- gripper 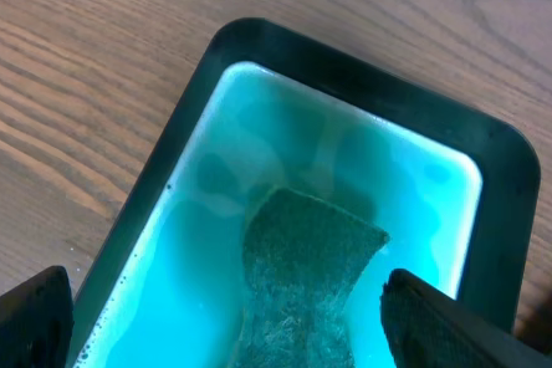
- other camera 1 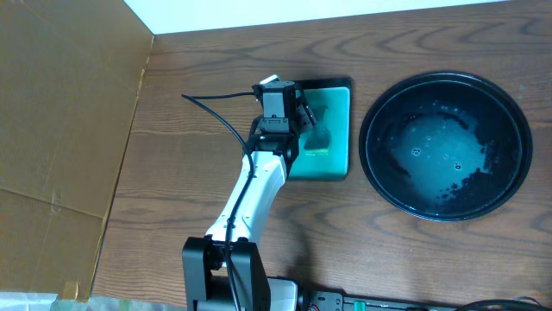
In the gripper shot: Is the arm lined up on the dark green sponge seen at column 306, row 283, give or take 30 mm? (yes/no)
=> No
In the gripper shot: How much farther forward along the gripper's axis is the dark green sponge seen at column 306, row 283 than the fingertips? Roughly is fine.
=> About 72 mm
